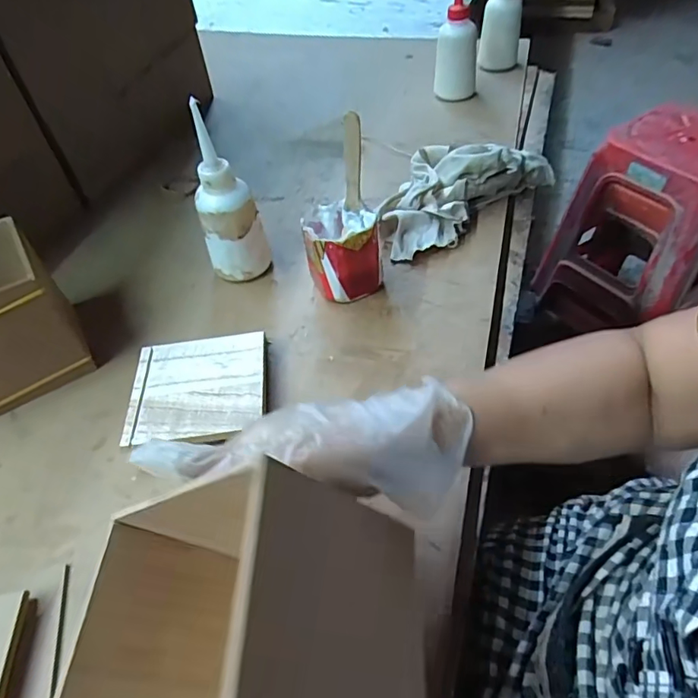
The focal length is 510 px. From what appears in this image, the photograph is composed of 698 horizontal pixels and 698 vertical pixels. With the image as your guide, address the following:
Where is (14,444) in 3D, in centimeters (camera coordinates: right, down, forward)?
(-27.7, 8.0, 42.4)

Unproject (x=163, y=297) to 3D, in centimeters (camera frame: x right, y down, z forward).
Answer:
(-19.5, -5.4, 53.9)

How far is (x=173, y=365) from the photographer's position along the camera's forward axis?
43.4cm

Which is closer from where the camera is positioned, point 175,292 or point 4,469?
point 4,469

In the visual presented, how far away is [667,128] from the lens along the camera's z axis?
1072 mm

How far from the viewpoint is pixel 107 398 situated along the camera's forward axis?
444mm

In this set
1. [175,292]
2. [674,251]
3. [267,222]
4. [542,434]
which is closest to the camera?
[542,434]

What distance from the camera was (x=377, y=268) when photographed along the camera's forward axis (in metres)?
0.503

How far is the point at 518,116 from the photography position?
2.552 feet

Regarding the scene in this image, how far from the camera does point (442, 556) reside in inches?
13.10

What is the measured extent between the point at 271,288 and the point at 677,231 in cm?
87.9

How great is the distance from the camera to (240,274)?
0.530 m

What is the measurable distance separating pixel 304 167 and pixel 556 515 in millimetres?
516

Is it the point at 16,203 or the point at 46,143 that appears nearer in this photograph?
the point at 46,143

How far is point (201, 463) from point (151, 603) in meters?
0.084

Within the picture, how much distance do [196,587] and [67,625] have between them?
0.389 ft

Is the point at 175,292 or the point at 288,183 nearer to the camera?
the point at 175,292

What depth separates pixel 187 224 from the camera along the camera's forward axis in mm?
616

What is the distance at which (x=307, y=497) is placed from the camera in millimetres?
218

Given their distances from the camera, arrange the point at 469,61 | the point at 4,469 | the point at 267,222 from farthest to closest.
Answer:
the point at 469,61 → the point at 267,222 → the point at 4,469

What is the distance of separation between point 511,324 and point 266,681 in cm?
38.2

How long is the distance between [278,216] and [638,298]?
896 mm

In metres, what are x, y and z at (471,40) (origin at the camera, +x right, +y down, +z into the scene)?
(0.181, -0.454, 0.752)
